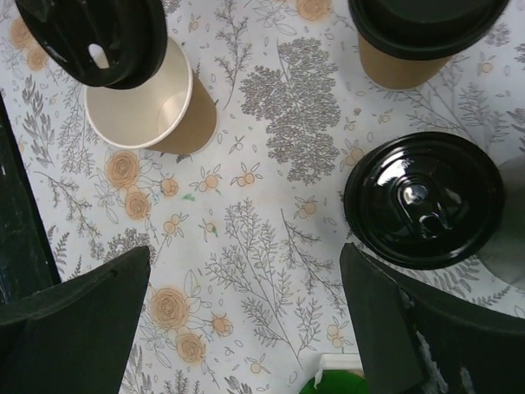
Trimming one side off the image so that the round black lid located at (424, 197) stays in, which side goes, the left or right? -> left
In a depth map from this camera where larger values mean farther, would the cup have a larger value than the round black lid? -> yes
Would moving the cup a bit to the right, as the camera sees it, bring it sideways closer to the round black lid? -> yes
